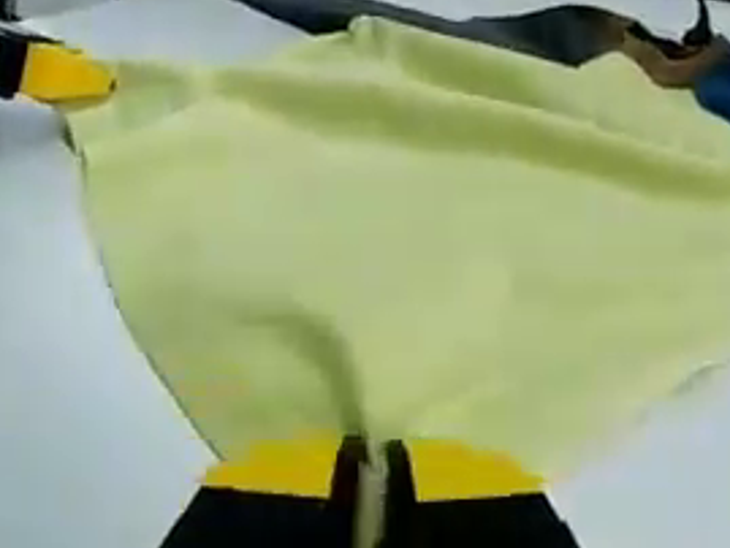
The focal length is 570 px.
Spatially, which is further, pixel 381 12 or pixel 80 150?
pixel 381 12

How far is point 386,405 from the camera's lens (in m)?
0.13

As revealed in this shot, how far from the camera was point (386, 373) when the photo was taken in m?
0.14

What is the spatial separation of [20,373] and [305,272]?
91 mm

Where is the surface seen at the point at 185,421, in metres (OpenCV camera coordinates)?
(-0.044, 0.038, 0.135)

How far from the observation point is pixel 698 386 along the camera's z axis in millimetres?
140

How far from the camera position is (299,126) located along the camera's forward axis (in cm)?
25.1

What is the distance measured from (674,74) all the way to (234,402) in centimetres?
31.5

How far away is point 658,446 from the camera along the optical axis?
0.13 m

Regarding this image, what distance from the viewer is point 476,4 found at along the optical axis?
52.5 centimetres

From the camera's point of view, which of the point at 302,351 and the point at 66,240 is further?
the point at 66,240

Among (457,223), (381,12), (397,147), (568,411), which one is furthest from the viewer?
(381,12)

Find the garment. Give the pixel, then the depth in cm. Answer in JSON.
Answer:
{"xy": [459, 221], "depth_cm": 18.7}

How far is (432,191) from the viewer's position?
8.03 inches

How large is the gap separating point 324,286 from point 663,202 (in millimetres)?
140

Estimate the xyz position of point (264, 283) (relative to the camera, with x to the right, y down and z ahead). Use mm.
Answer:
(-29, 3, 167)

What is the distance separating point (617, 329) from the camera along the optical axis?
15.3 centimetres

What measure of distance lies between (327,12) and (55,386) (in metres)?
0.42
